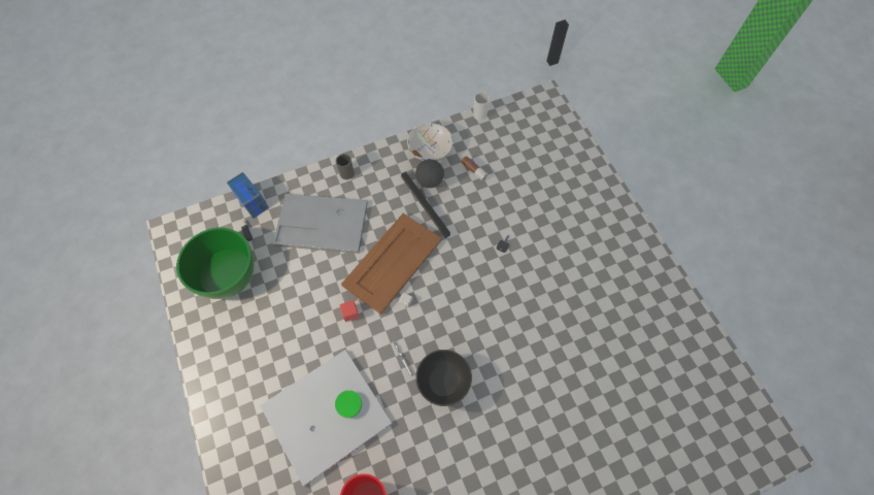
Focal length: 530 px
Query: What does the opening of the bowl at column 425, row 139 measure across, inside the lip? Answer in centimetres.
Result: 10.5
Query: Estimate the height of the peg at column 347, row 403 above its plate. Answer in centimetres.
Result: 1.4
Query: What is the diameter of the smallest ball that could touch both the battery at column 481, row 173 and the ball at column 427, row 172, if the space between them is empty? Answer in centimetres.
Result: 5.7
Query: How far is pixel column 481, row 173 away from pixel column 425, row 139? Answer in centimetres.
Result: 17.4
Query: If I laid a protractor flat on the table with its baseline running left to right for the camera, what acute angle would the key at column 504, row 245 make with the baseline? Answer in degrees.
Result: 62
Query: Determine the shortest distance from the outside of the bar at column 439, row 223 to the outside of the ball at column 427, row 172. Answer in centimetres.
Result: 0.9
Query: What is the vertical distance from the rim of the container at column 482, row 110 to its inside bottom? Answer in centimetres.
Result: 5.9
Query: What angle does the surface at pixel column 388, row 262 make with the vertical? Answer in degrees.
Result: 90
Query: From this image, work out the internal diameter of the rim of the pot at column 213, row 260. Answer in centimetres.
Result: 14.1
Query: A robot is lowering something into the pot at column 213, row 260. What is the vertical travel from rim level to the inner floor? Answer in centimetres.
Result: 6.7
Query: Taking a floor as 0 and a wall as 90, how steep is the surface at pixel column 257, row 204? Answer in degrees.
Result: 89
